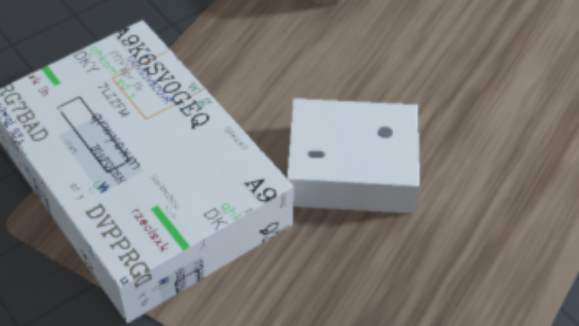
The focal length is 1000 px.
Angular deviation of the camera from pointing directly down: 38°
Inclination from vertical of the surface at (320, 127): 90°
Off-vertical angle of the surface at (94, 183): 90°
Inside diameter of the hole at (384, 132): 10 mm
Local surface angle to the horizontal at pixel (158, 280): 90°
